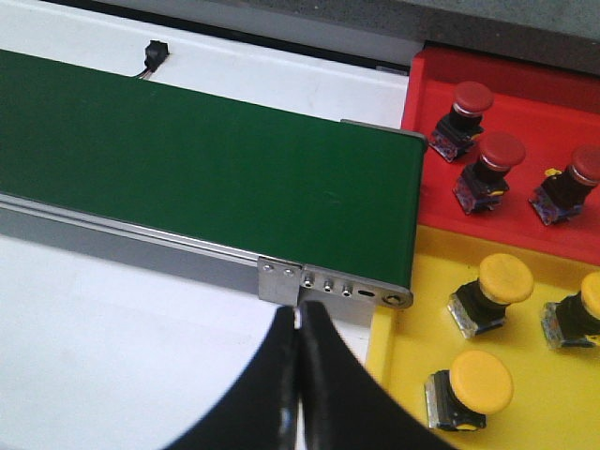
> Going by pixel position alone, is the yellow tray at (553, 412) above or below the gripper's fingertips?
below
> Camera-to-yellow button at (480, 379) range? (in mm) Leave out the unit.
281
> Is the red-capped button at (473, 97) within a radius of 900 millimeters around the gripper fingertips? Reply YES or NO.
YES
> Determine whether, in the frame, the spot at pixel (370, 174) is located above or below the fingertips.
above
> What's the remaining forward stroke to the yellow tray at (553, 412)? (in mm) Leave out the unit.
174
